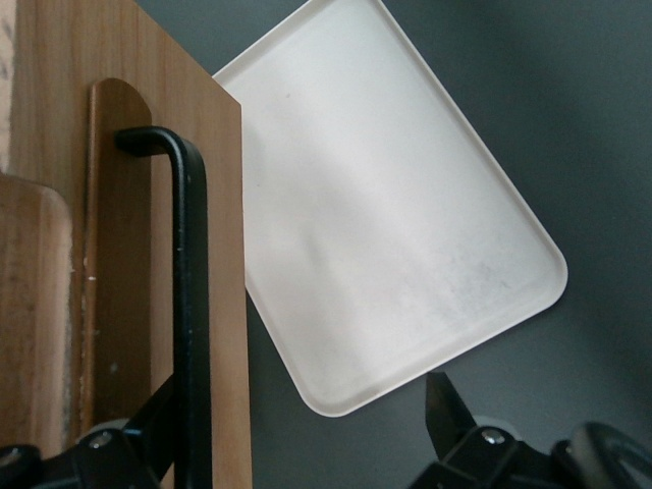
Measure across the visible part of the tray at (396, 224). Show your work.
Real size ~ 38.6 cm
Opposite edges: (273, 28), (449, 359)
Apparent size = sqrt((449 - 273)**2 + (359 - 28)**2) = 375 px
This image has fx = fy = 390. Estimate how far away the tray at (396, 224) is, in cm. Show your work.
Distance from the camera = focal length * real size / apparent size = 390 * 38.6 / 375 = 40.1 cm
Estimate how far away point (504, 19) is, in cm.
36.2
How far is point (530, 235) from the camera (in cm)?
34.4
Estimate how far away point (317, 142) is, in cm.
40.8
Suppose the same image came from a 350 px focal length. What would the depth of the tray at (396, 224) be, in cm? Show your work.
Distance from the camera = focal length * real size / apparent size = 350 * 38.6 / 375 = 36.0 cm
